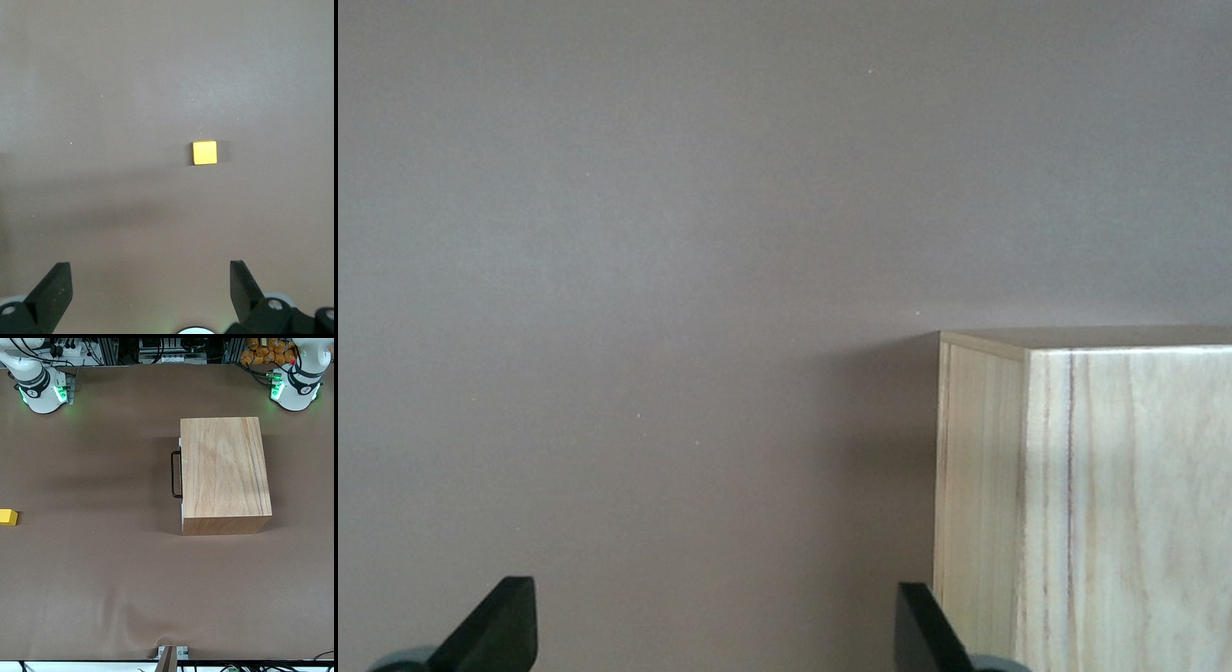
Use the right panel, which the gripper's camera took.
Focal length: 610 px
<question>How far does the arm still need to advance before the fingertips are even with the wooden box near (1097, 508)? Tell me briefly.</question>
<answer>Still 254 millimetres.</answer>
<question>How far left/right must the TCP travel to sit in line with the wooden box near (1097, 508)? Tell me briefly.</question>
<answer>247 millimetres to the right or so.</answer>
